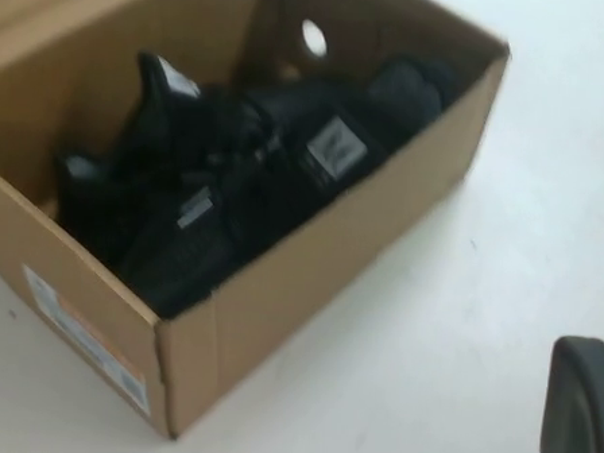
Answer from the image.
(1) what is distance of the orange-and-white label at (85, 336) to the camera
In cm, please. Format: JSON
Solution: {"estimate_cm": 49.0}
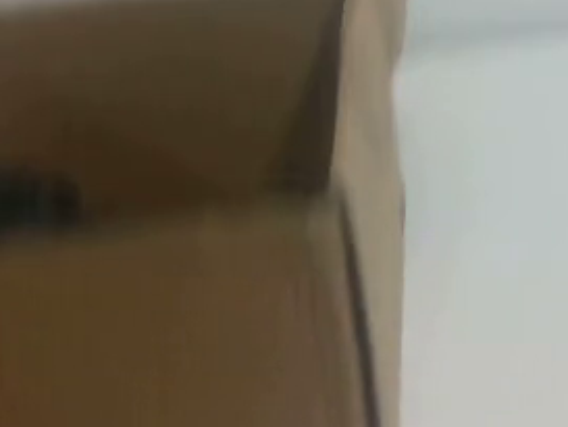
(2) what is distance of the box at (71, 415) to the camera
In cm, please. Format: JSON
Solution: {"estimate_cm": 37.2}
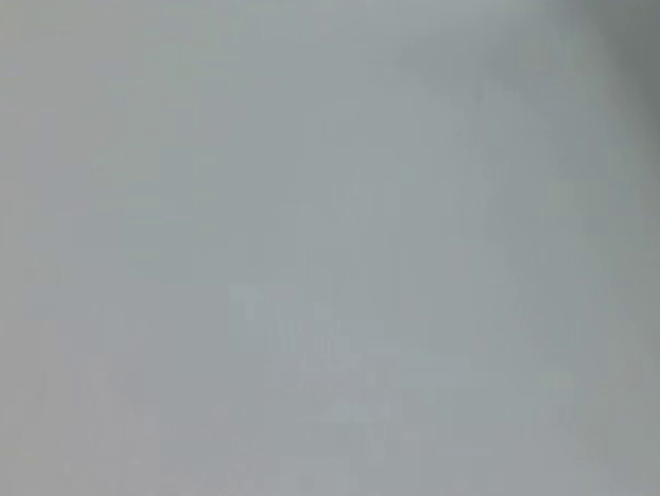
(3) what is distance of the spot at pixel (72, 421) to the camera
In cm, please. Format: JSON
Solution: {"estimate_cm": 40.4}
